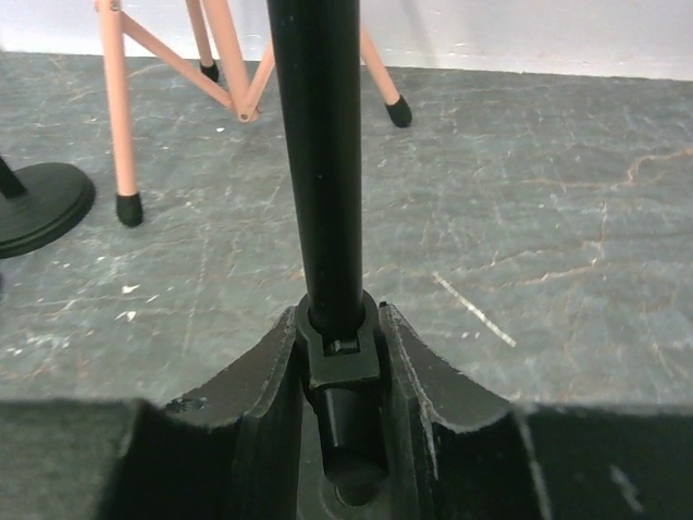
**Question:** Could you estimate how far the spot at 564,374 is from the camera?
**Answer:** roughly 24.9 cm

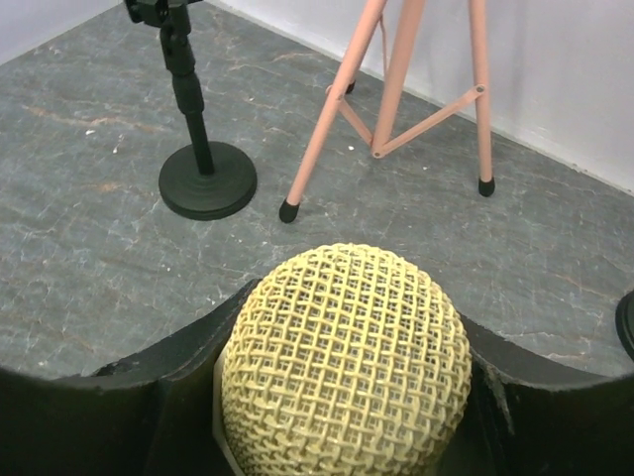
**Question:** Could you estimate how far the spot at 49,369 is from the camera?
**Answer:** roughly 38.2 cm

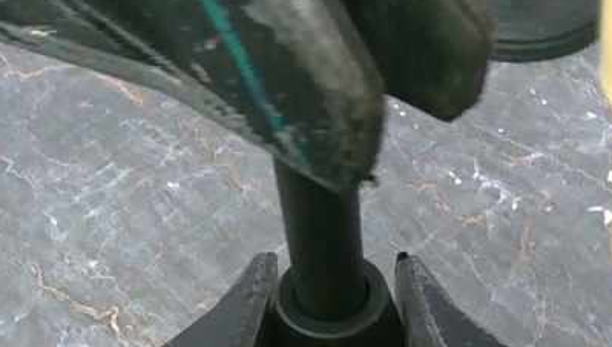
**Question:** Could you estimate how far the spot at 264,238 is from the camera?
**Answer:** roughly 32.5 cm

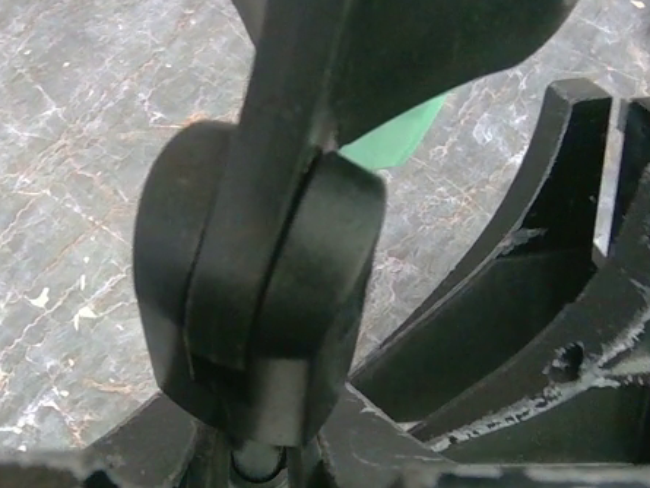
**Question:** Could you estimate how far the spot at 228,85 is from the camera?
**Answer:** roughly 39.1 cm

